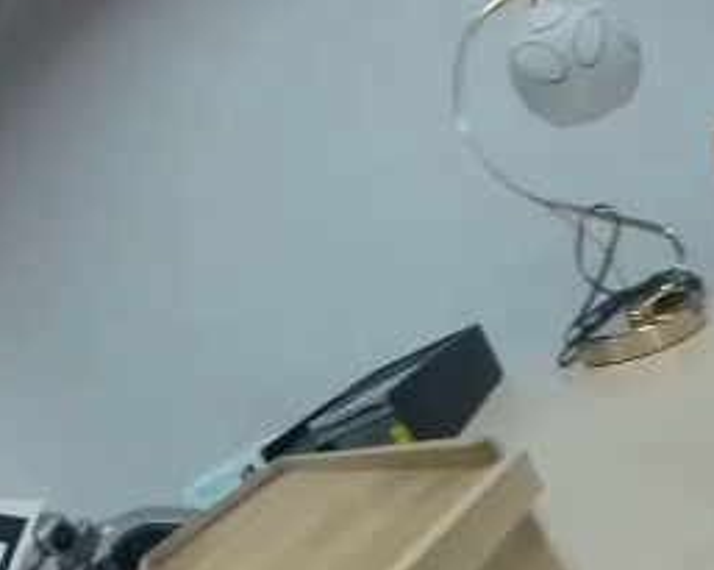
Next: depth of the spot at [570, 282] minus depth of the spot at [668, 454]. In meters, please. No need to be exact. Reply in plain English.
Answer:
0.90 m more distance.
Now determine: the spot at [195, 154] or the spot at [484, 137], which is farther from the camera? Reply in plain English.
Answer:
The spot at [195, 154] is further.
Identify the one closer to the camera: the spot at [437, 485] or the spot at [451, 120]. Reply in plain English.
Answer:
The spot at [437, 485] is closer.
